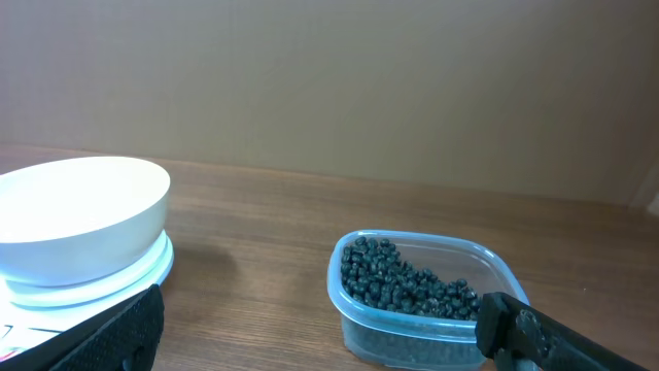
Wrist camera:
Please state the horizontal and vertical adjustment that aligns the gripper's axis with the white scale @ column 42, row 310. 24.1 centimeters to the left; 14.2 centimeters down
Please report the distance between the lens and the white scale. 28.0 centimeters
